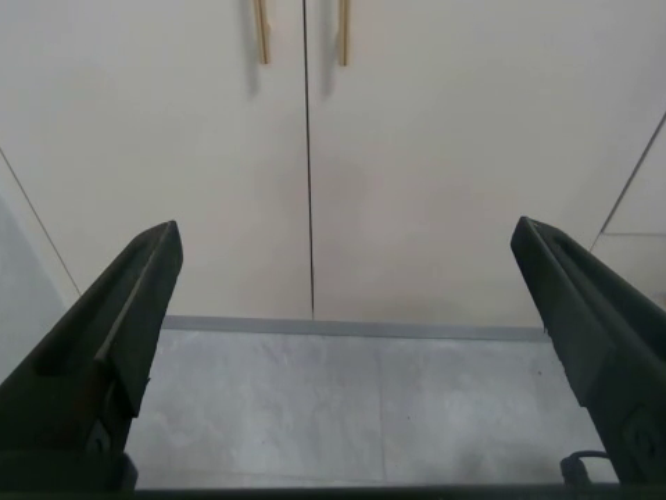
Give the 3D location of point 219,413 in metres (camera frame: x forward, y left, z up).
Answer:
(0.772, 0.199, -0.283)

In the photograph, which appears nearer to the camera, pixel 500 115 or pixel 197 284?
pixel 500 115

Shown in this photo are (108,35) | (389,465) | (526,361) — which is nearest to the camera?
(108,35)

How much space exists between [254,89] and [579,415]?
2.434 ft

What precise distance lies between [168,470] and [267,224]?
42.9 cm

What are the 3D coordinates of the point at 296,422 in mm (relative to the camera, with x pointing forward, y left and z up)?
(763, 66, -294)

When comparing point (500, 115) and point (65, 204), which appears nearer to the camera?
point (500, 115)

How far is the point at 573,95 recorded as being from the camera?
50.7 cm

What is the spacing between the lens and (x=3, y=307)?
0.631 metres

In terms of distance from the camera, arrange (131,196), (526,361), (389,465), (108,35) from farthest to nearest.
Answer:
(526,361)
(389,465)
(131,196)
(108,35)

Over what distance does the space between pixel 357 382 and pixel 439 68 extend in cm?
54.8

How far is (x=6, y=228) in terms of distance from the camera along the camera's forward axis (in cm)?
62.1

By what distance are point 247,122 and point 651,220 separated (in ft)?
1.805

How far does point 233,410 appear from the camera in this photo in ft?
2.547

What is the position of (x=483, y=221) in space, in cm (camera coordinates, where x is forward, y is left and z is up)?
(63.0, -20.3, 3.9)

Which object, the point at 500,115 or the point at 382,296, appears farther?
the point at 382,296

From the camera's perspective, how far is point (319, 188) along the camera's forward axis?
0.592 metres

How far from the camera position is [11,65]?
0.485 meters

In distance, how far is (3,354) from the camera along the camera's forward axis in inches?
25.04

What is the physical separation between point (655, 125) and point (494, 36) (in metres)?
0.229

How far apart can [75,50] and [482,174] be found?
48.8 centimetres

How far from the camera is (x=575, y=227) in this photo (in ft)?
2.087

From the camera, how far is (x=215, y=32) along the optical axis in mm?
461
